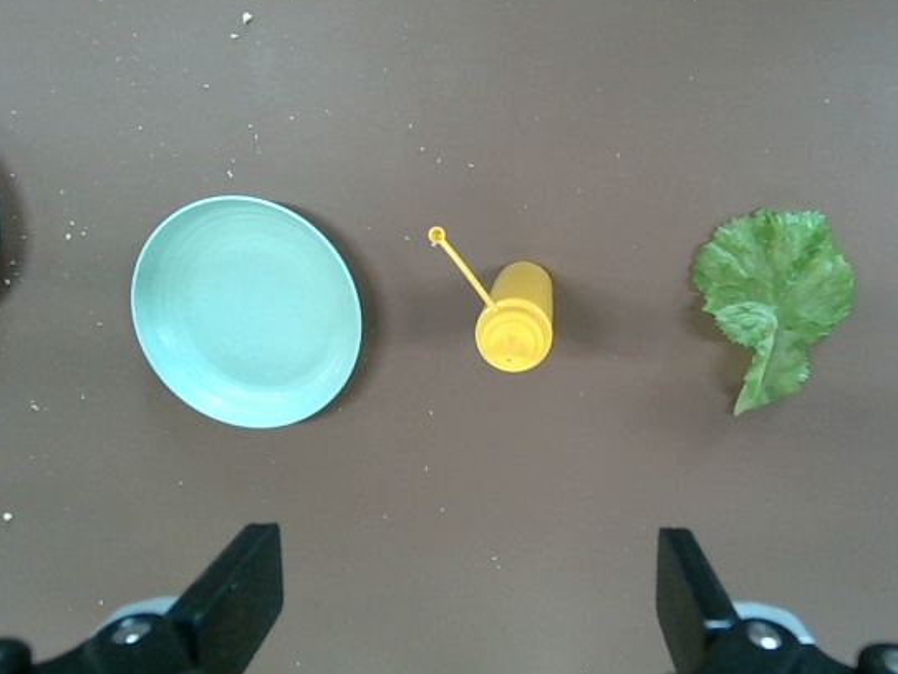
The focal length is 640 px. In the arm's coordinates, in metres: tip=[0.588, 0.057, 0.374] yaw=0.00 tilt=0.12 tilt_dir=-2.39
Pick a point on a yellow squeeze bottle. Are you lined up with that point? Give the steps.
Yellow squeeze bottle: at (514, 318)
Where the gripper would land: (529, 333)
Offset right in the picture ≈ -0.009 m
Offset up in the picture ≈ 0.008 m
Picture right, in the arm's axes = (cos(yaw), sin(yaw)) = (cos(0.00), sin(0.00)) = (1.000, 0.000)
Picture up, in the arm's axes = (-sin(yaw), cos(yaw)) = (0.000, 1.000)
Move = offset right × picture right + offset up × picture up = -0.009 × (1.000, 0.000) + 0.008 × (0.000, 1.000) = (-0.009, 0.008) m
Goal = tip + move = (0.588, 0.057) + (-0.009, 0.008) = (0.579, 0.065) m
Distance to move = √((-0.009)² + 0.008²) = 0.012 m
Lined up (within 0.02 m)? 0.012 < 0.02, so yes
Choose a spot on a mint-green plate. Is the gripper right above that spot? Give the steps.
Mint-green plate: at (246, 312)
Where the gripper would land: (529, 333)
Offset right in the picture ≈ -0.253 m
Offset up in the picture ≈ -0.017 m (measured parallel to the ground, though from here the point appears above the landing spot)
Picture right, in the arm's axes = (cos(yaw), sin(yaw)) = (cos(0.00), sin(0.00)) = (1.000, 0.000)
Picture up, in the arm's axes = (-sin(yaw), cos(yaw)) = (0.000, 1.000)
Move = offset right × picture right + offset up × picture up = -0.253 × (1.000, 0.000) + (-0.017) × (0.000, 1.000) = (-0.253, -0.017) m
Goal = tip + move = (0.588, 0.057) + (-0.253, -0.017) = (0.335, 0.040) m
Distance to move = √((-0.253)² + (-0.017)²) = 0.254 m
Lined up (within 0.02 m)? 0.254 ≥ 0.02, so no
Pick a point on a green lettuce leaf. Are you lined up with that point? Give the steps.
Green lettuce leaf: at (777, 298)
Where the gripper would land: (529, 333)
Offset right in the picture ≈ 0.189 m
Offset up in the picture ≈ -0.006 m (measured parallel to the ground, though from here the point appears above the landing spot)
Picture right, in the arm's axes = (cos(yaw), sin(yaw)) = (cos(0.00), sin(0.00)) = (1.000, 0.000)
Picture up, in the arm's axes = (-sin(yaw), cos(yaw)) = (0.000, 1.000)
Move = offset right × picture right + offset up × picture up = 0.189 × (1.000, 0.000) + (-0.006) × (0.000, 1.000) = (0.189, -0.006) m
Goal = tip + move = (0.588, 0.057) + (0.189, -0.006) = (0.777, 0.051) m
Distance to move = √(0.189² + (-0.006)²) = 0.189 m
Lined up (within 0.02 m)? 0.189 ≥ 0.02, so no
